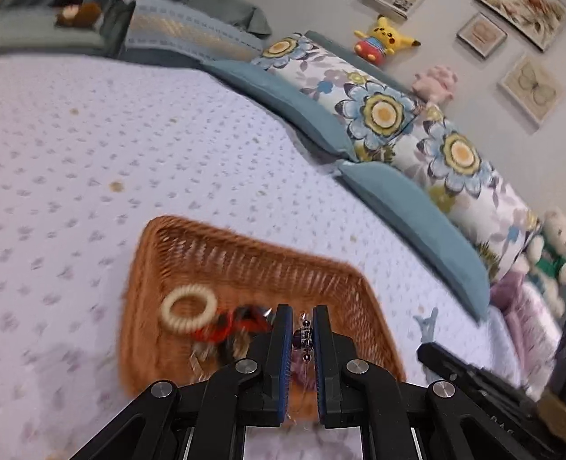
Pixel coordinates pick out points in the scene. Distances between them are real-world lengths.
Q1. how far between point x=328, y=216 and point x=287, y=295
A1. Approximately 311 millimeters.

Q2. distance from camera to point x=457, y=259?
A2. I'd say 682 millimeters.

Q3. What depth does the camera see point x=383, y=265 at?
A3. That's 586 millimeters.

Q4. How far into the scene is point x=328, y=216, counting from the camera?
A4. Somewhere near 616 millimeters.

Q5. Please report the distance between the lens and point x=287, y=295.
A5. Looks like 343 millimeters.

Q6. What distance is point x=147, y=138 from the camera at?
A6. That's 434 millimeters.

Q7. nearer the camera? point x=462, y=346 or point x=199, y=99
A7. Pretty sure it's point x=462, y=346.

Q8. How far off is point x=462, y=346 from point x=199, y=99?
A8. 946 millimeters or so.

